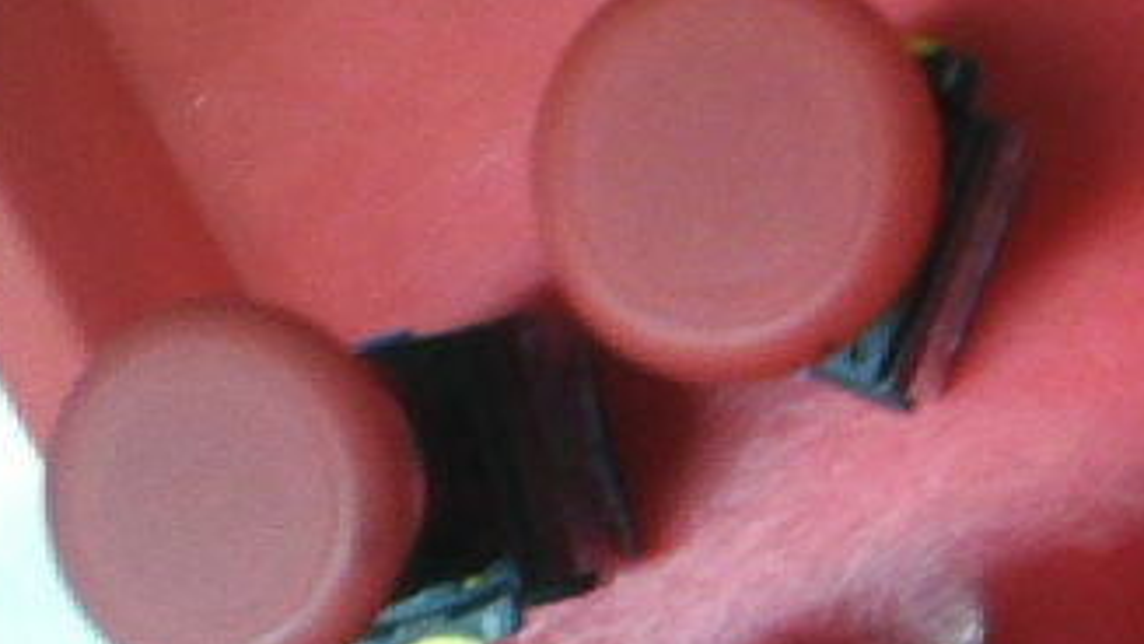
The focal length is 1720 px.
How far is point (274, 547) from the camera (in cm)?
16.6
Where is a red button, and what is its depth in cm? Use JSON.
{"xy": [739, 148], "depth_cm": 15.7}
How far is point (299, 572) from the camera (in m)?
0.166
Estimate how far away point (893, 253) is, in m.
0.157
